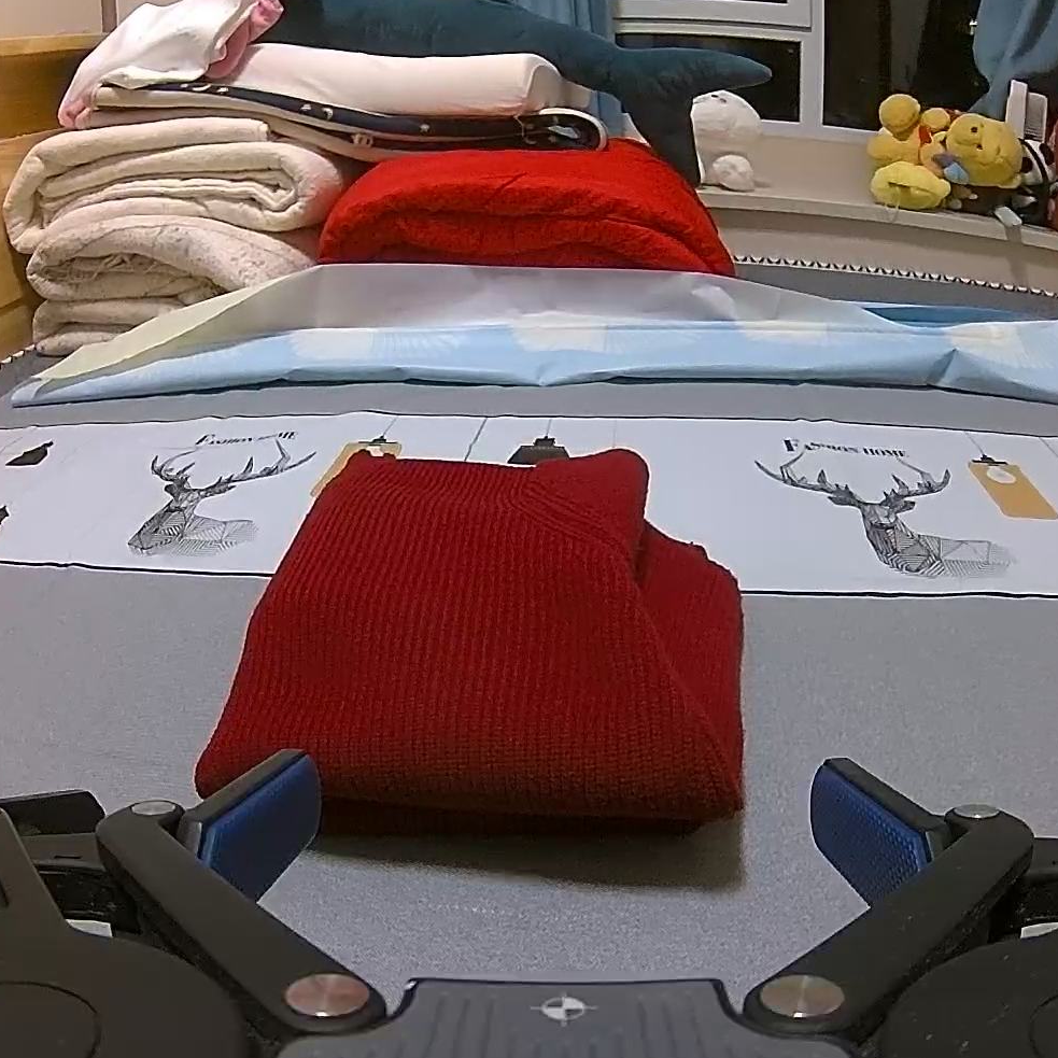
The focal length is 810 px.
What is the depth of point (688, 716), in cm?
33.8
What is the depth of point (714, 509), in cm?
63.4
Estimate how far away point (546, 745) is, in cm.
33.4
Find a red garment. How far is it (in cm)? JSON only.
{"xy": [480, 646], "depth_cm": 37.7}
